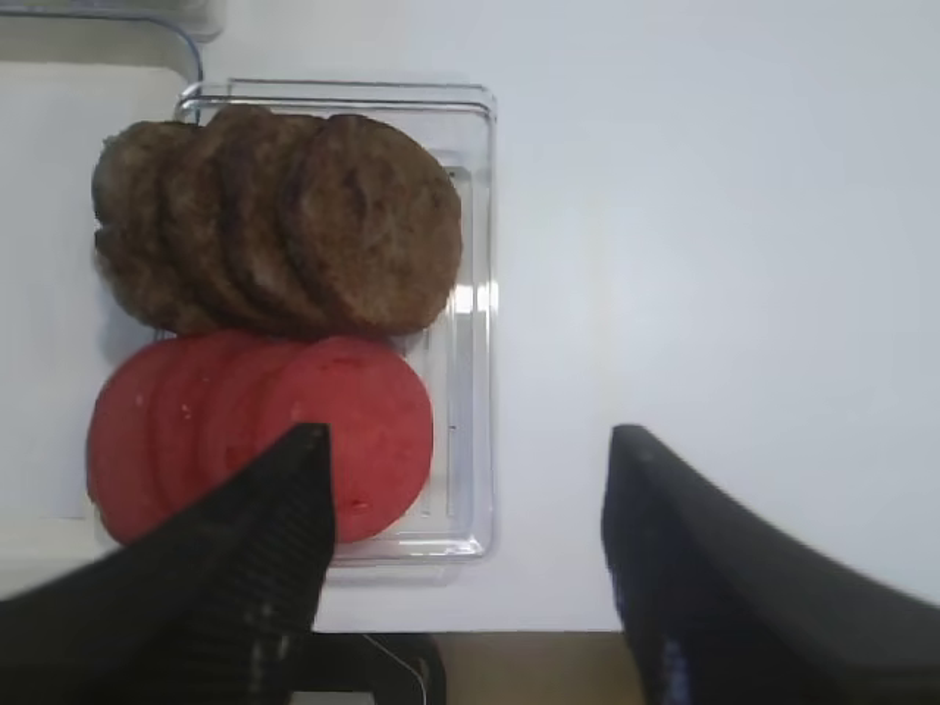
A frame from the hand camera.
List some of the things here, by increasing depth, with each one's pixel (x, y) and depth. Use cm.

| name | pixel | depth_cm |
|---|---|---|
| red round slice | [122, 482] | 25.1 |
| brown burger patty | [131, 253] | 25.7 |
| red round slice | [175, 413] | 26.4 |
| brown burger patty | [191, 184] | 26.8 |
| red round slice | [225, 441] | 26.8 |
| brown burger patty | [254, 168] | 27.4 |
| brown burger patty | [372, 219] | 30.0 |
| red round slice | [378, 411] | 30.4 |
| clear plastic tray | [68, 85] | 34.7 |

